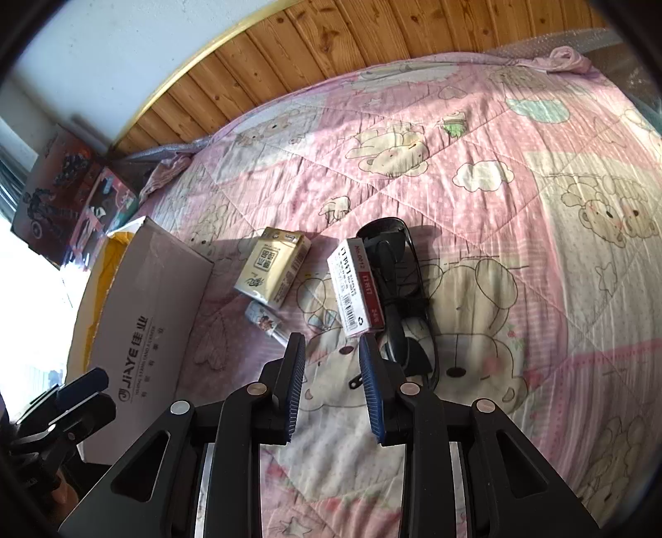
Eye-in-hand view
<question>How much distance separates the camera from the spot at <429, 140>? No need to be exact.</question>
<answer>10 inches</answer>
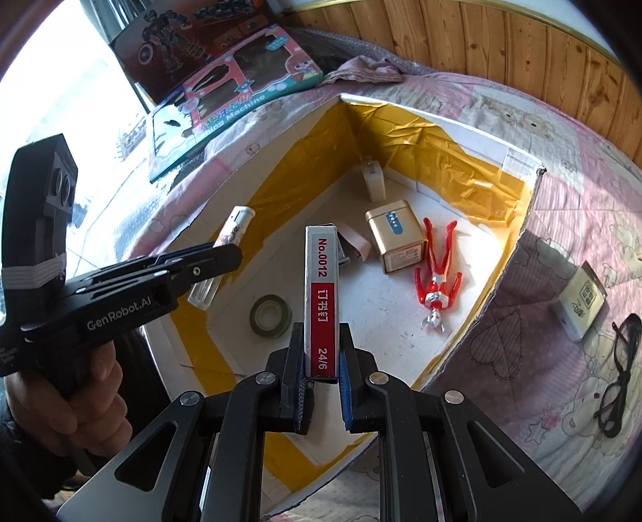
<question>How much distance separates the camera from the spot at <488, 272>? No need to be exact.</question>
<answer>8 inches</answer>
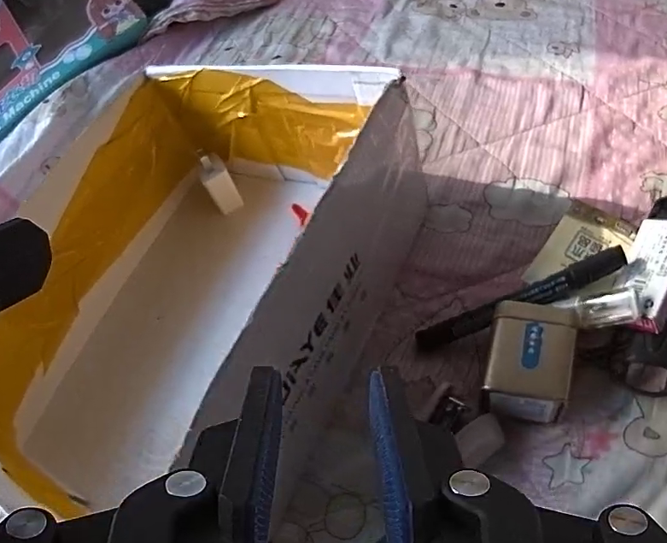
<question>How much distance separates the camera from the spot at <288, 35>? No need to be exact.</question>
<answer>23 inches</answer>
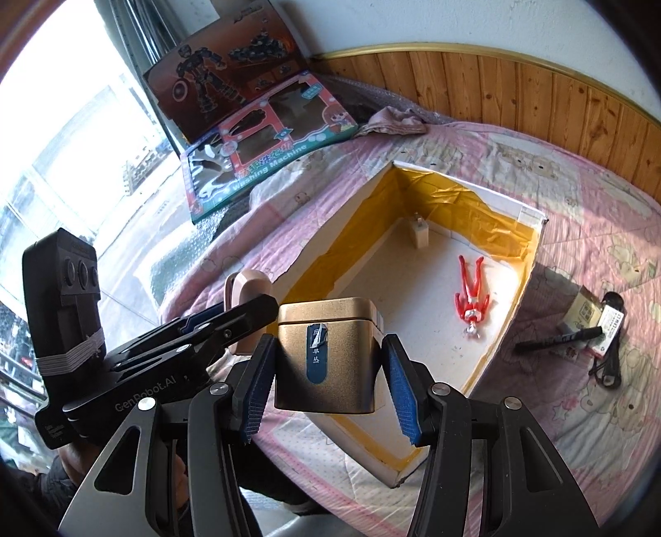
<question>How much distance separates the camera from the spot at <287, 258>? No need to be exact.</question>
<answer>18 inches</answer>
